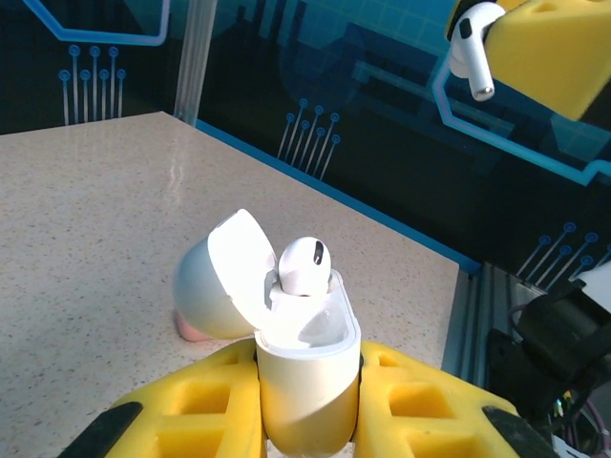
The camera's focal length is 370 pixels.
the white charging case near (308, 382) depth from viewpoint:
66mm
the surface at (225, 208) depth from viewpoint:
583mm
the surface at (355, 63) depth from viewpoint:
685mm
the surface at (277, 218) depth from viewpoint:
603mm
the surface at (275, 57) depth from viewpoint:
748mm
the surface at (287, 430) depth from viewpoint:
70mm
